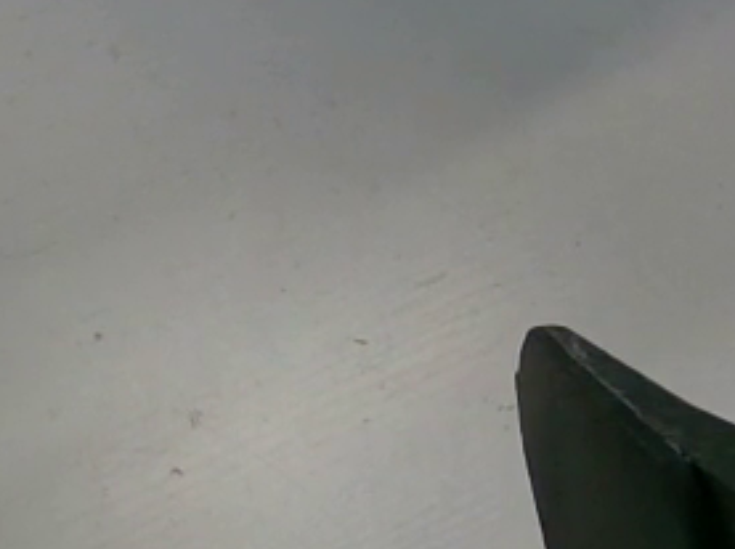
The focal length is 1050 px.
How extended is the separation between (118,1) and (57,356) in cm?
15.2

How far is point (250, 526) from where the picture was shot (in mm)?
352

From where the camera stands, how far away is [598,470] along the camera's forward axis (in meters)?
0.12

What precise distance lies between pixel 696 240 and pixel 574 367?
0.32 metres

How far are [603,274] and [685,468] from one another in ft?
1.06

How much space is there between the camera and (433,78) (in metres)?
0.43

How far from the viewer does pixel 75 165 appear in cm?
38.6

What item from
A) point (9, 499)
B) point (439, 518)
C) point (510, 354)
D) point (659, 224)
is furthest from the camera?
point (659, 224)

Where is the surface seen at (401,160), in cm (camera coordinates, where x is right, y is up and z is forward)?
(1.3, 4.5, 41.4)

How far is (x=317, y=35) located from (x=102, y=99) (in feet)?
0.30

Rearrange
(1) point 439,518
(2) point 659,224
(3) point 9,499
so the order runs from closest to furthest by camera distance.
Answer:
(3) point 9,499
(1) point 439,518
(2) point 659,224

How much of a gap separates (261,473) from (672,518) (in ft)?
0.90

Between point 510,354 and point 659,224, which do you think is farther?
point 659,224

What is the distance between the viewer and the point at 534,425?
0.478 ft

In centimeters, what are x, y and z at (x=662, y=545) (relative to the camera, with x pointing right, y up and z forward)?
(2.7, -2.5, 9.9)

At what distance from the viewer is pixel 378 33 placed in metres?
0.43

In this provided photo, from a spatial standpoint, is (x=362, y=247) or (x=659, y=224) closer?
(x=362, y=247)

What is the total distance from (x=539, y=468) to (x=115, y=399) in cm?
24.3

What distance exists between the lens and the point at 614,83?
1.466 ft

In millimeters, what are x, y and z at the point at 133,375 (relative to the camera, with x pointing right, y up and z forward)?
(-82, -35, 363)

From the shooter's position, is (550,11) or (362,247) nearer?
(362,247)

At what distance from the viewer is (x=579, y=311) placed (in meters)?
0.41

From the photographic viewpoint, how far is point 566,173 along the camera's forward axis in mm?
427
